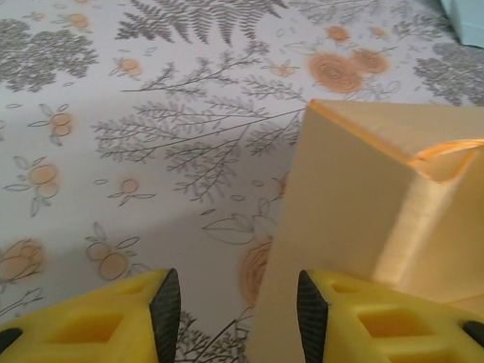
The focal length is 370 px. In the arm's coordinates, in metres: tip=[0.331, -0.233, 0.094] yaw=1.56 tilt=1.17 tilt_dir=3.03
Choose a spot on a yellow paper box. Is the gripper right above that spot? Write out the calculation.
Yellow paper box: pixel (410, 197)
Going straight down, the gripper lands at: (201, 354)
Error right in the image ≈ 0.027 m
Error up in the image ≈ 0.006 m
Image right, in the arm's axes = (cos(yaw), sin(yaw)) = (cos(1.56), sin(1.56)) = (0.011, 1.000)
Image up, in the arm's axes = (-sin(yaw), cos(yaw)) = (-1.000, 0.011)
Move = error right · image right + error up · image up = 0.027 · (0.011, 1.000) + 0.006 · (-1.000, 0.011) = (-0.006, 0.027) m
Goal = tip + move = (0.331, -0.233) + (-0.006, 0.027) = (0.325, -0.206) m
Length of the move = √((-0.006)² + 0.027²) = 0.028 m
Lined up (within 0.02 m)? 0.028 ≥ 0.02, so no
